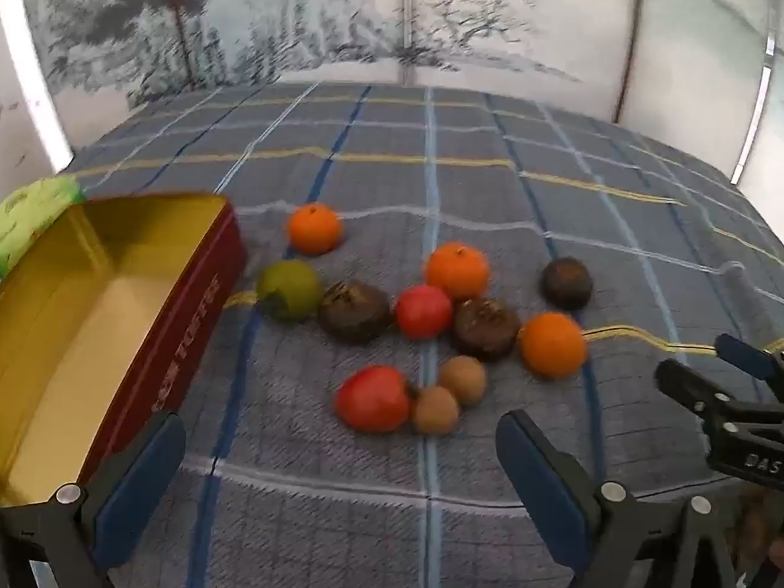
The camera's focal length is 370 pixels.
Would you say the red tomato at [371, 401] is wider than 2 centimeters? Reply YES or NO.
YES
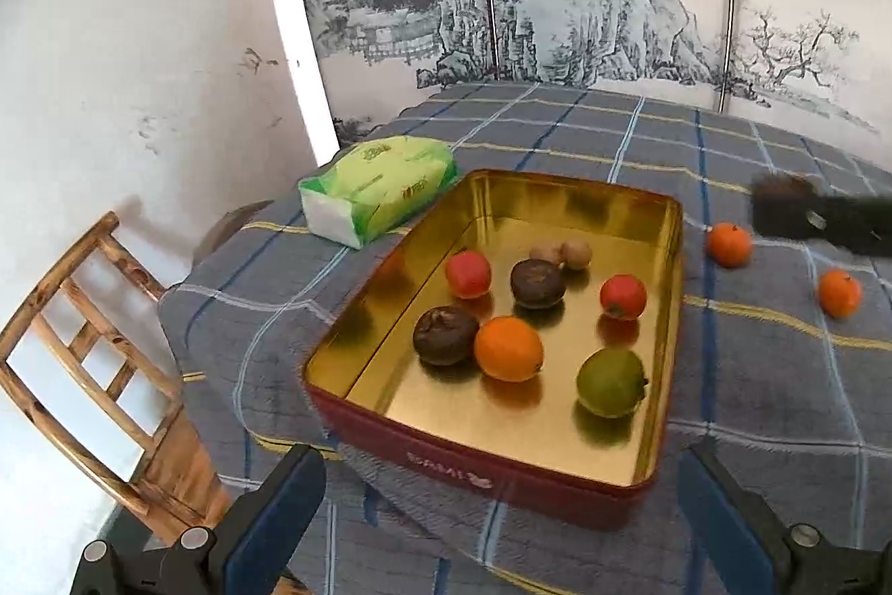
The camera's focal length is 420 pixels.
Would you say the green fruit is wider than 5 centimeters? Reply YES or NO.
NO
